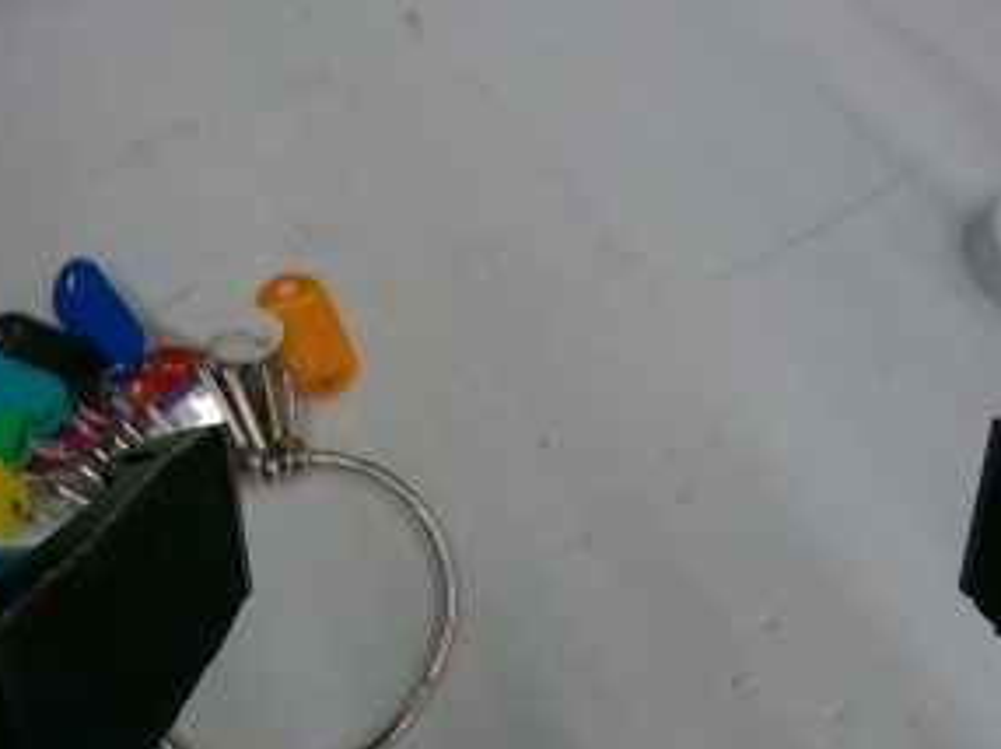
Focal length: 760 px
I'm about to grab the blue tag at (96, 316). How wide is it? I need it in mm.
roughly 16mm
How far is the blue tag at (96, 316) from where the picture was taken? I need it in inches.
roughly 9in
